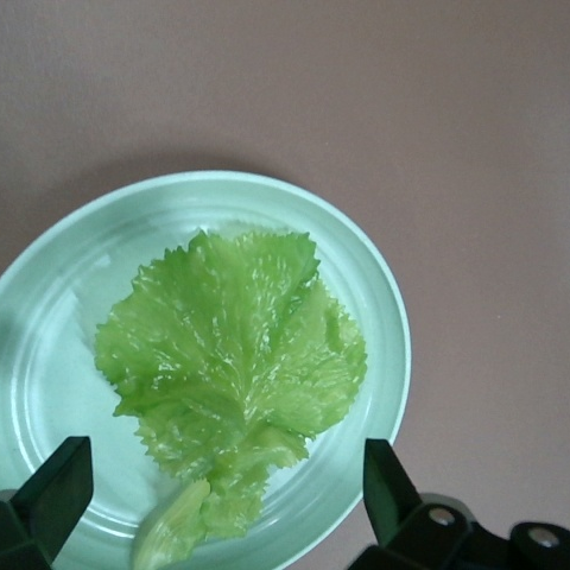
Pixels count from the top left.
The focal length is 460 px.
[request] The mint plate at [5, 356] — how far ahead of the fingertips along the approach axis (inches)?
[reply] 0.4 in
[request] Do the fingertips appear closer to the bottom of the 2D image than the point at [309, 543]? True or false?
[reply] false
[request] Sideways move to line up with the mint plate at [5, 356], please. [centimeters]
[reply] left 8.5 cm
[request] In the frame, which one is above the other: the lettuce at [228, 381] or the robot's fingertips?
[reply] the lettuce at [228, 381]
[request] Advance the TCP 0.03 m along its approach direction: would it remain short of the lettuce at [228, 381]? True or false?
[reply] true
